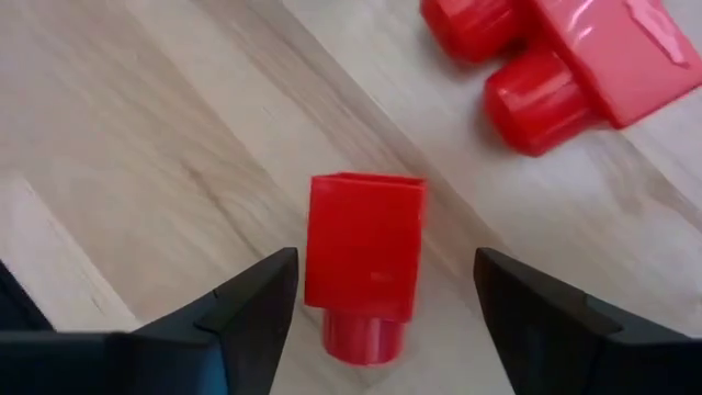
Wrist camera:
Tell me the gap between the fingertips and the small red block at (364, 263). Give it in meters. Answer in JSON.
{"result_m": 0.019}

